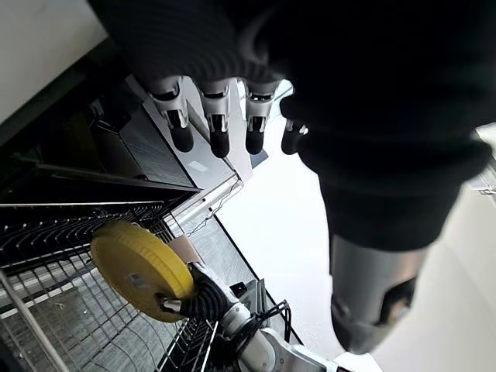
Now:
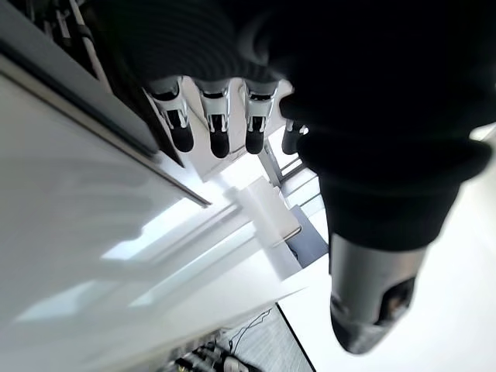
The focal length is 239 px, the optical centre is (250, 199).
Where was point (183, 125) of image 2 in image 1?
on the gripper
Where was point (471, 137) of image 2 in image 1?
on the gripper
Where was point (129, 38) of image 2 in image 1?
on the gripper
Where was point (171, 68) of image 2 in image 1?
on the gripper
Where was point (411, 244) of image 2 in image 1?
on the gripper
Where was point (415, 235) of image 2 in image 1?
on the gripper
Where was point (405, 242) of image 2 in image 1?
on the gripper
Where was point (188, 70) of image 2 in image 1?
on the gripper
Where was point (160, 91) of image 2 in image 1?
on the gripper
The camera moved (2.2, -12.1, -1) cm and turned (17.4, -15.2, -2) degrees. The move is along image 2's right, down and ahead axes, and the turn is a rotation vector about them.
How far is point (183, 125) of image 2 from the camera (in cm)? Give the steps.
Same point in image 1: it moves with the camera, so can't triangulate
Depth by eye ≈ 14.6 cm
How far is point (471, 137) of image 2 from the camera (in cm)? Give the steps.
Same point in image 1: it moves with the camera, so can't triangulate
Depth by eye ≈ 5.2 cm
